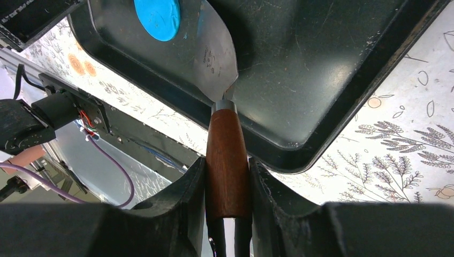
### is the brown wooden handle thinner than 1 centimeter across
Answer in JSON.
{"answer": false}

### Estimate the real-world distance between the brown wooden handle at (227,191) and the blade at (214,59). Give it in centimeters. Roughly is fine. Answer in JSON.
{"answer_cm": 14}

